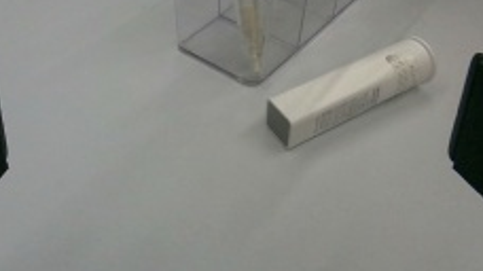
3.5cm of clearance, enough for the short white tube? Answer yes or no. Yes.
